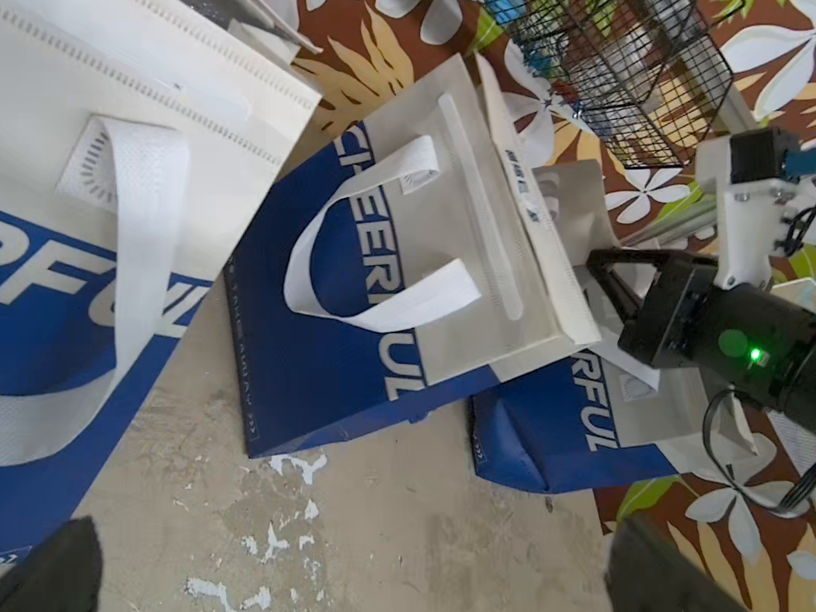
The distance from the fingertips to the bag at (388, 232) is 11 in.
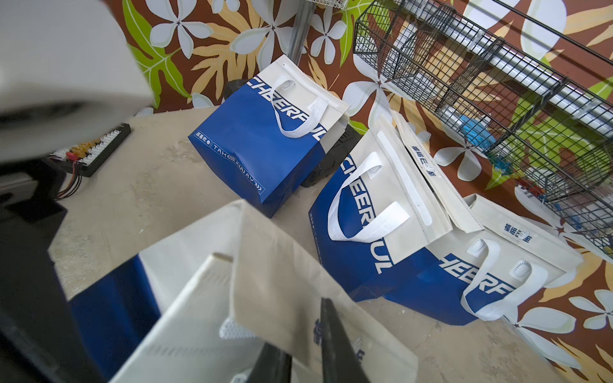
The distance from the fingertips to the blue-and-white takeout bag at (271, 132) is 14 in.
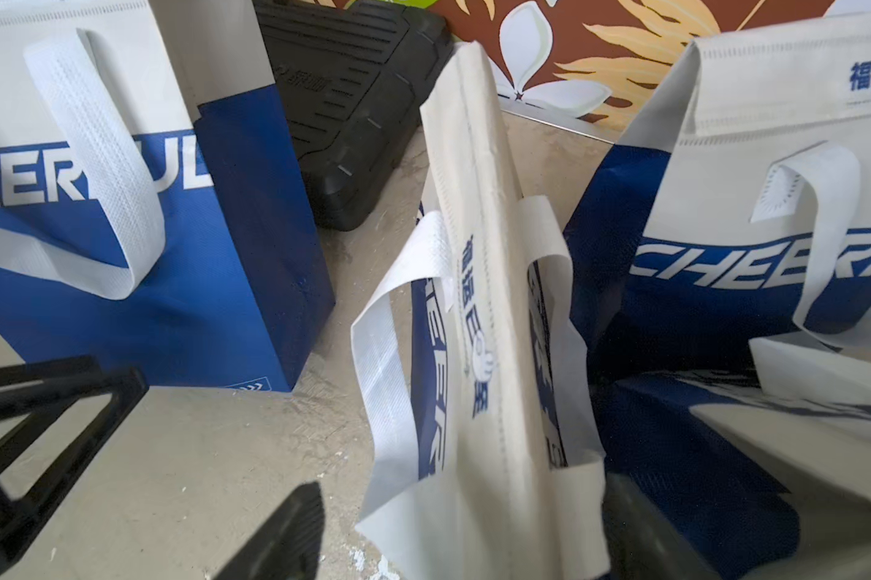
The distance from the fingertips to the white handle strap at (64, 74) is 9 in.
